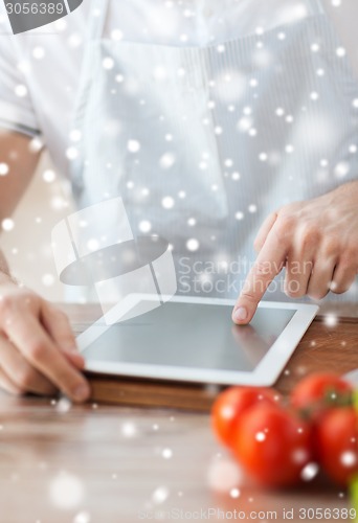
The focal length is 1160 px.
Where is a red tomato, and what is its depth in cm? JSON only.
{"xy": [272, 445], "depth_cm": 99.5}
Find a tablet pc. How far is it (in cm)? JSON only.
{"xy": [197, 342], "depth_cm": 129.6}
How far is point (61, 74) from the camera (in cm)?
168.1
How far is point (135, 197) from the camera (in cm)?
164.7
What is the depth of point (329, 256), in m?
1.427
